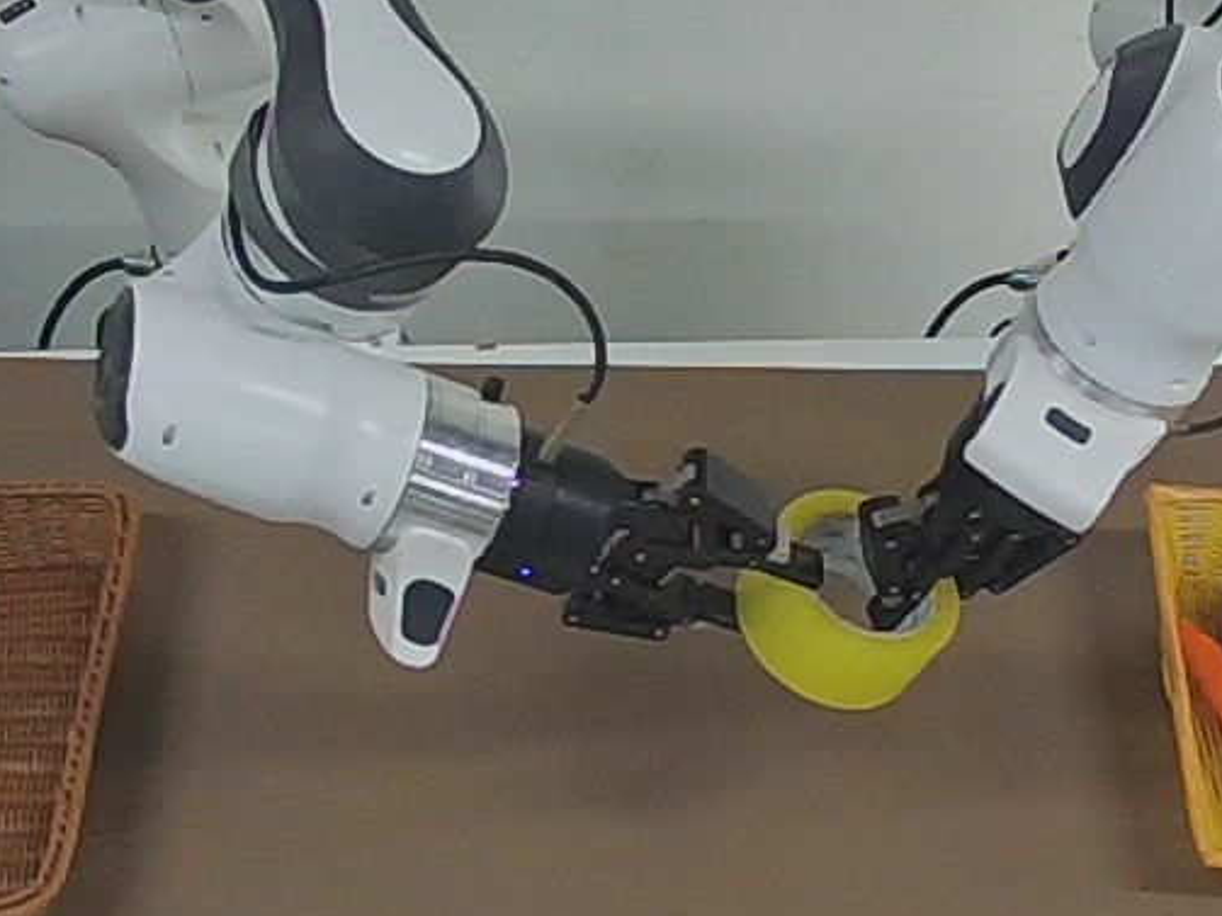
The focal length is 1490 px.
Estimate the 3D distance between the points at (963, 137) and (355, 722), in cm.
116.1
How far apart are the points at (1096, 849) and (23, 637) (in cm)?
75.6
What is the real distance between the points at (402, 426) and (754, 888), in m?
0.435
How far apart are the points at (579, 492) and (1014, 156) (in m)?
1.324
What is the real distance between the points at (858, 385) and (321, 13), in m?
0.702
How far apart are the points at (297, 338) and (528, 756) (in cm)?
43.7
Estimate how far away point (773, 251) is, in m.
1.940
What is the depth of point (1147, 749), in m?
1.038
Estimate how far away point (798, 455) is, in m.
1.192
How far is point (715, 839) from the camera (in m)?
0.988
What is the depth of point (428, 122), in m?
0.599
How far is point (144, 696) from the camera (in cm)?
104.5
